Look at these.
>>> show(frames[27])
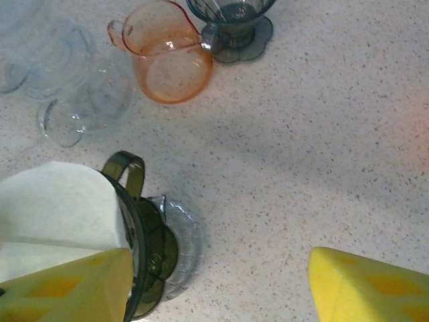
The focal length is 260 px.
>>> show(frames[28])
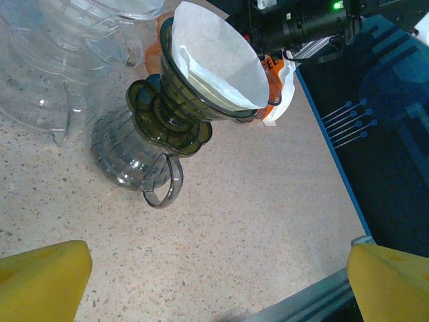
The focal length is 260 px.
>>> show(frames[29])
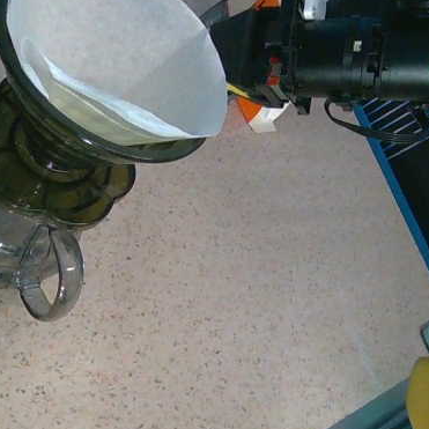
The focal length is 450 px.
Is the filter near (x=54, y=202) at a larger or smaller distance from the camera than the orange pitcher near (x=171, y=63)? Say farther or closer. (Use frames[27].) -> Closer
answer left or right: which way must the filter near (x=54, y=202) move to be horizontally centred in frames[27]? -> Right
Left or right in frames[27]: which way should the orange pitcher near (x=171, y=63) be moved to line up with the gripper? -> Right
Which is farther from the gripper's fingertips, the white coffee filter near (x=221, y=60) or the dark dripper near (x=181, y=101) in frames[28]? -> The white coffee filter
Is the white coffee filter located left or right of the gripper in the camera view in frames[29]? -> Left
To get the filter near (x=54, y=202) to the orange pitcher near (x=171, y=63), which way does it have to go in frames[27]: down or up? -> Up
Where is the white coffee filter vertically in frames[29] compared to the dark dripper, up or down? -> Up
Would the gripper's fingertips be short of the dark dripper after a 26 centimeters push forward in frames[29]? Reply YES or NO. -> NO
